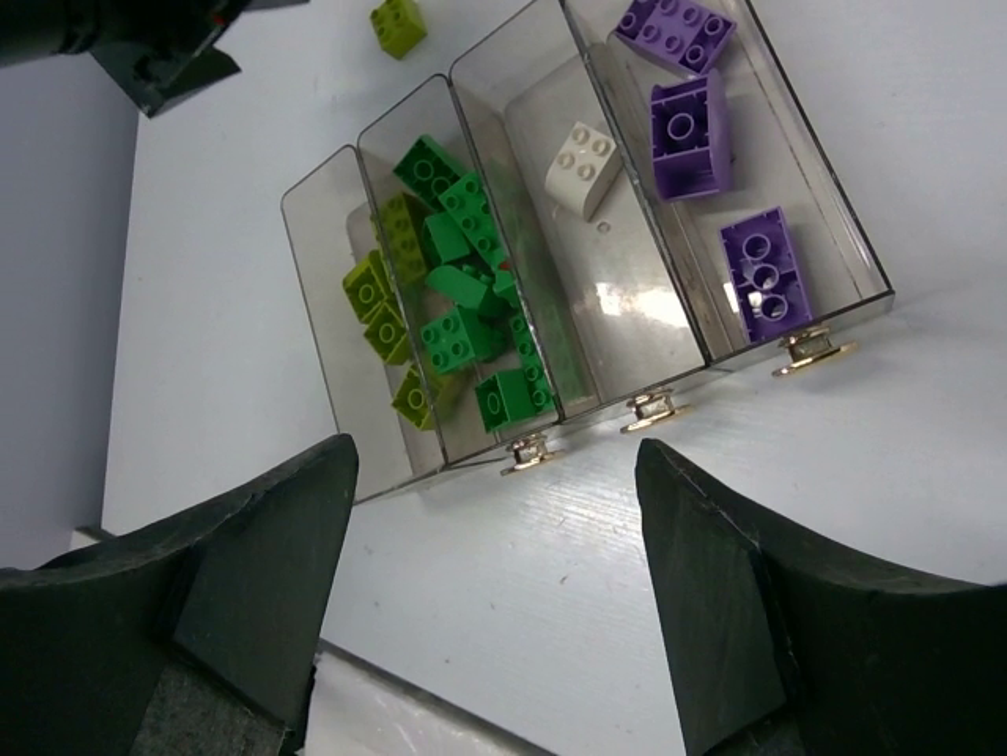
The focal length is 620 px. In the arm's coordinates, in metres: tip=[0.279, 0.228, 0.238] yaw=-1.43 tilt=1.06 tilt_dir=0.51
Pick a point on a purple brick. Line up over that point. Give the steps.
Purple brick: at (760, 251)
Going straight down, the gripper lands at: (730, 433)
Offset right in the picture ≈ 0.021 m
Offset up in the picture ≈ 0.094 m
Picture right, in the arm's axes = (cos(yaw), sin(yaw)) = (cos(-1.43), sin(-1.43)) = (0.140, -0.990)
Picture up, in the arm's axes = (-sin(yaw), cos(yaw)) = (0.990, 0.140)
Move = offset right × picture right + offset up × picture up = 0.021 × (0.140, -0.990) + 0.094 × (0.990, 0.140) = (0.096, -0.008) m
New position = tip + move = (0.279, 0.228) + (0.096, -0.008) = (0.375, 0.220) m
Distance to move = √(0.096² + (-0.008)²) = 0.096 m
Lined up already (within 0.02 m)? 0.096 ≥ 0.02, so no
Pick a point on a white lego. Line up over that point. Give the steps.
White lego: at (586, 166)
Going straight down, the gripper lands at: (730, 433)
Offset right in the picture ≈ -0.071 m
Offset up in the picture ≈ 0.154 m
Picture right, in the arm's axes = (cos(yaw), sin(yaw)) = (cos(-1.43), sin(-1.43)) = (0.140, -0.990)
Picture up, in the arm's axes = (-sin(yaw), cos(yaw)) = (0.990, 0.140)
Move = offset right × picture right + offset up × picture up = -0.071 × (0.140, -0.990) + 0.154 × (0.990, 0.140) = (0.143, 0.092) m
New position = tip + move = (0.279, 0.228) + (0.143, 0.092) = (0.422, 0.320) m
Distance to move = √(0.143² + 0.092²) = 0.170 m
Lined up already (within 0.02 m)? 0.170 ≥ 0.02, so no
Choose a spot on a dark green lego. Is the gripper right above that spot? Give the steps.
Dark green lego: at (428, 169)
Going straight down, the gripper lands at: (730, 433)
Offset right in the picture ≈ -0.187 m
Offset up in the picture ≈ 0.176 m
Picture right, in the arm's axes = (cos(yaw), sin(yaw)) = (cos(-1.43), sin(-1.43)) = (0.140, -0.990)
Picture up, in the arm's axes = (-sin(yaw), cos(yaw)) = (0.990, 0.140)
Move = offset right × picture right + offset up × picture up = -0.187 × (0.140, -0.990) + 0.176 × (0.990, 0.140) = (0.148, 0.210) m
New position = tip + move = (0.279, 0.228) + (0.148, 0.210) = (0.427, 0.438) m
Distance to move = √(0.148² + 0.210²) = 0.257 m
Lined up (within 0.02 m)? 0.257 ≥ 0.02, so no
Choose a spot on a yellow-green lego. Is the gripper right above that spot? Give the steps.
Yellow-green lego: at (403, 35)
Going straight down, the gripper lands at: (730, 433)
Offset right in the picture ≈ -0.215 m
Offset up in the picture ≈ 0.284 m
Picture right, in the arm's axes = (cos(yaw), sin(yaw)) = (cos(-1.43), sin(-1.43)) = (0.140, -0.990)
Picture up, in the arm's axes = (-sin(yaw), cos(yaw)) = (0.990, 0.140)
Move = offset right × picture right + offset up × picture up = -0.215 × (0.140, -0.990) + 0.284 × (0.990, 0.140) = (0.251, 0.253) m
New position = tip + move = (0.279, 0.228) + (0.251, 0.253) = (0.530, 0.481) m
Distance to move = √(0.251² + 0.253²) = 0.356 m
Lined up (within 0.02 m)? 0.356 ≥ 0.02, so no
